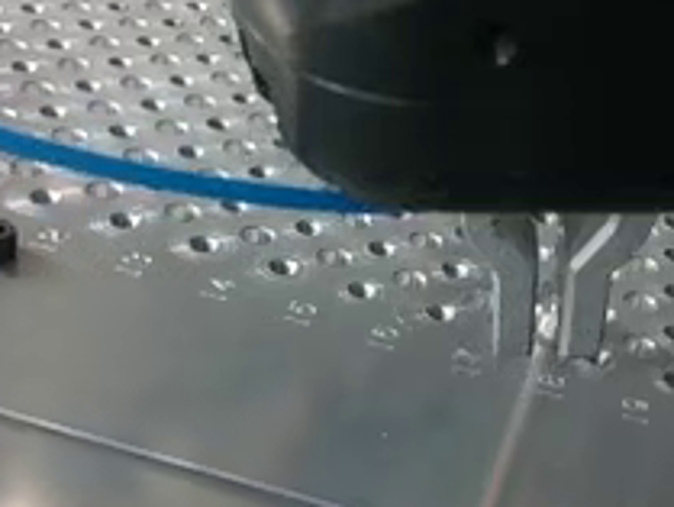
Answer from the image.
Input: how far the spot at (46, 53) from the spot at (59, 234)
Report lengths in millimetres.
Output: about 99 mm
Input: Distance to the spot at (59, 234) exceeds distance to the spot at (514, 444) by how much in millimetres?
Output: about 39 mm
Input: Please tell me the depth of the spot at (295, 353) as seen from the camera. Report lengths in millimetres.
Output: about 216 mm
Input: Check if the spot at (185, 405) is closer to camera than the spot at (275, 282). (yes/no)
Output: yes
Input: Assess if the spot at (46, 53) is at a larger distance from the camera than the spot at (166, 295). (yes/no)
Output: yes
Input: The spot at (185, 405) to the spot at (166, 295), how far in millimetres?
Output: about 36 mm
